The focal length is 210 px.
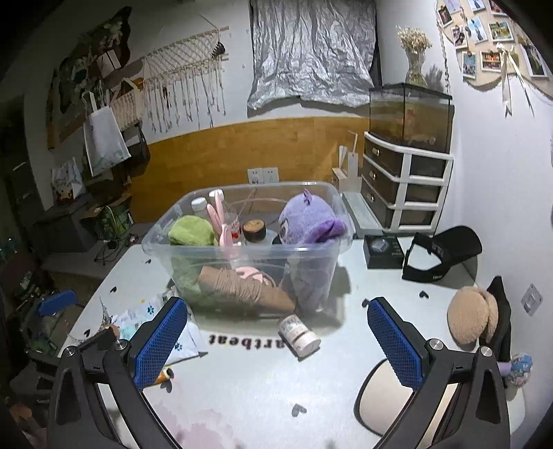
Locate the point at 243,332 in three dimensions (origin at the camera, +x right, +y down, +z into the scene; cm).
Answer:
(-7.3, 19.8, 41.2)

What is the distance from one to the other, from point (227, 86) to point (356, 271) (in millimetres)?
1051

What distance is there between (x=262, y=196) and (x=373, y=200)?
1.488 feet

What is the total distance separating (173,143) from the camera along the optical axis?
1052 mm

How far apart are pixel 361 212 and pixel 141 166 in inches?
51.48

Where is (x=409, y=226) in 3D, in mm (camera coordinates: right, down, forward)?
(449, -38, 636)

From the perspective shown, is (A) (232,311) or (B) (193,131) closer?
(A) (232,311)

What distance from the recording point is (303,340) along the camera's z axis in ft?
1.111

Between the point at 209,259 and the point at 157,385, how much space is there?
0.291 metres

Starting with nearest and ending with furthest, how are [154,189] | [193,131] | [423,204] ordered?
[423,204], [193,131], [154,189]

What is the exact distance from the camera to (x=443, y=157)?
47.6 cm

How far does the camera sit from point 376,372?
0.294 meters

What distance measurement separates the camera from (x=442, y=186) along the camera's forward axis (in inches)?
21.02

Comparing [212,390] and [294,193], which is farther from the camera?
[294,193]

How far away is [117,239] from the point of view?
116.9cm

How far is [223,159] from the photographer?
3.608 feet

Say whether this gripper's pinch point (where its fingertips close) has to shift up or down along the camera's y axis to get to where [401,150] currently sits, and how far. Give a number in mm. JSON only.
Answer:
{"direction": "up", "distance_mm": 283}

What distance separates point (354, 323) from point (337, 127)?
0.938 m

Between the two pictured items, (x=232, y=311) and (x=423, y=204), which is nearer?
(x=232, y=311)

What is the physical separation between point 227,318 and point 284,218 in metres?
0.260

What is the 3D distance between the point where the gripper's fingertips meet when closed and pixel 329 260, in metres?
0.211

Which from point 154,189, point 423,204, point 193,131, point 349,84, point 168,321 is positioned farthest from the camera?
point 154,189

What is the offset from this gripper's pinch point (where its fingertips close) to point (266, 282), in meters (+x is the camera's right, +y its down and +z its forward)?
(-0.023, 0.042, 0.239)

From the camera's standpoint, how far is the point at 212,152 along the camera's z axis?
1078 millimetres

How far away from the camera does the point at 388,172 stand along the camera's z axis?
1.923 feet

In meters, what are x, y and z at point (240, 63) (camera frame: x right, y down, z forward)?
(-0.197, -0.889, 0.801)

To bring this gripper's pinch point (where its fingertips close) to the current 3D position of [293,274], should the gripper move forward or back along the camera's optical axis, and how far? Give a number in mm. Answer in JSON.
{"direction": "forward", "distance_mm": 219}
